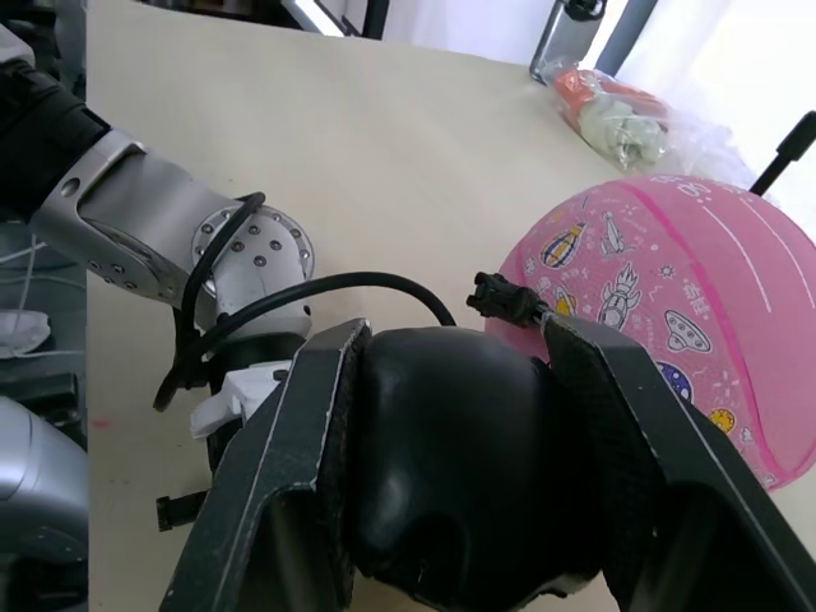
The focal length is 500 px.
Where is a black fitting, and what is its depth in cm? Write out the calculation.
Position in the image: (497, 298)
Endpoints: (499, 318), (515, 284)
Apparent size = √((515 - 499)² + (318 - 284)²) = 38 px
Physical size ≈ 1.8 cm
Depth = focal length · physical size / apparent size = 500 · 1.8 / 38 = 23.7 cm
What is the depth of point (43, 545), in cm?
43.0
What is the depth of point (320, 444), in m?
0.061
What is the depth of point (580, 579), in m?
0.069
